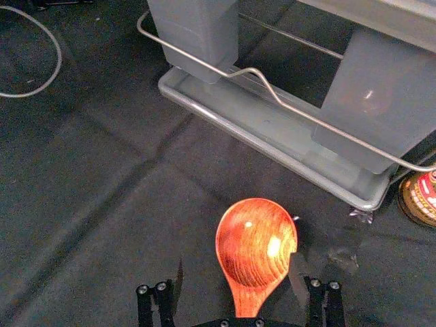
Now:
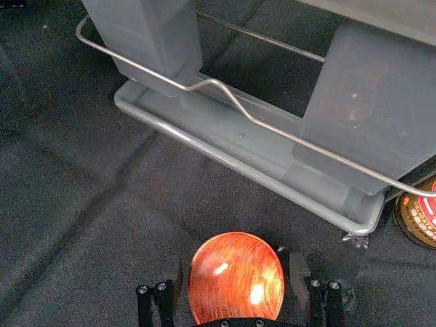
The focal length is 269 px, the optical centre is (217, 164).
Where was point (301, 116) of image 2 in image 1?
[319, 107]
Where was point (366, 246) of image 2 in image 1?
[370, 221]
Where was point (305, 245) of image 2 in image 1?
[317, 217]
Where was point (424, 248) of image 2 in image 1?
[420, 226]
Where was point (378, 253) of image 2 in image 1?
[380, 228]
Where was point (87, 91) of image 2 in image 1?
[133, 76]
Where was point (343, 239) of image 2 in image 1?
[350, 214]
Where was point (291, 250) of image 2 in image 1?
[304, 221]
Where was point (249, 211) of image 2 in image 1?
[270, 186]
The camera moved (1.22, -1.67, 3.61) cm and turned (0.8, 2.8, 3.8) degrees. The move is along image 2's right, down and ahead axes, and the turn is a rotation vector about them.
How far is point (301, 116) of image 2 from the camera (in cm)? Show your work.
Match in image 1: (319, 107)
Lens distortion: small
With the camera's turn undone = (319, 107) rotated by (-0.8, -2.8, -3.8) degrees = (300, 106)
Parallax in y = 106 − 116 = -10 px
Pixels from centre = 106 − 164 = -58 px
Depth = (focal length × move down − pixels from centre × move ahead) / parallax = (269 × (-1.67) − (-58) × 3.61) / (-10) = (-449.23 − (-209.38)) / (-10) = -239.85 / (-10) = 24.0 cm
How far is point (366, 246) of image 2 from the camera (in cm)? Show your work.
Match in image 1: (370, 221)
Lens distortion: small
With the camera's turn undone = (370, 221) rotated by (-0.8, -2.8, -3.8) degrees = (357, 214)
Parallax in y = 214 − 246 = -32 px
Pixels from centre = 214 − 164 = 50 px
Depth = (focal length × move down − pixels from centre × move ahead) / parallax = (269 × (-1.67) − 50 × 3.61) / (-32) = (-449.23 − 180.5) / (-32) = -629.73 / (-32) = 19.7 cm
